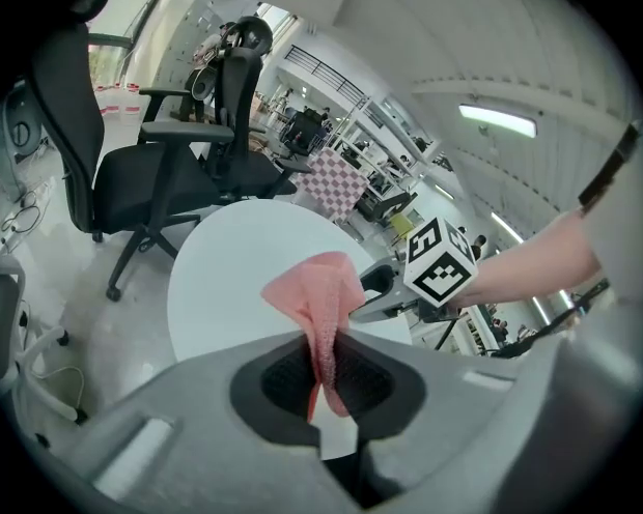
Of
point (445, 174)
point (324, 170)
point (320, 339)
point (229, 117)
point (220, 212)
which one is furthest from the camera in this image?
point (445, 174)

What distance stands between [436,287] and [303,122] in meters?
3.288

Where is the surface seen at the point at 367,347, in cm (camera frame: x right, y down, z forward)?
(2.4, 4.7, 7.2)

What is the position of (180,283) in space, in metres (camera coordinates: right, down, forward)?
(-0.157, 0.031, 0.140)

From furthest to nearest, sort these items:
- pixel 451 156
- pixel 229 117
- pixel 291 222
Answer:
pixel 451 156, pixel 229 117, pixel 291 222

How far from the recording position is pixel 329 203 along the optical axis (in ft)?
5.796

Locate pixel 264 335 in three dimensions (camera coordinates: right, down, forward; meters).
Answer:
(-0.067, 0.094, 0.170)

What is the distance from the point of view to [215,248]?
195mm

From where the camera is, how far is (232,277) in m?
0.190

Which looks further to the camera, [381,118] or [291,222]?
[381,118]

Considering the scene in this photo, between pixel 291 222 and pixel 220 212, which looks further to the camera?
pixel 291 222

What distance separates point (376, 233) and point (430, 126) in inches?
110.44

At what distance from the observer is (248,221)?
26.7 cm

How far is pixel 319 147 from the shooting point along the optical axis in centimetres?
275.5

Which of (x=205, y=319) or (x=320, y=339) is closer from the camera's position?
(x=320, y=339)

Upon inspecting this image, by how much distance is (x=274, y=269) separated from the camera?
0.793ft

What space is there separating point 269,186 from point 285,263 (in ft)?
2.427

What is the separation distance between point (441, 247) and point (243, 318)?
231 millimetres

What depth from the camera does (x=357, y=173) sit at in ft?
5.019

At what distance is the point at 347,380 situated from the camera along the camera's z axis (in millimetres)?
82

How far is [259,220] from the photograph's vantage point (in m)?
0.289

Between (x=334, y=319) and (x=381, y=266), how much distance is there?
0.199m

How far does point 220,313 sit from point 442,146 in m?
4.560
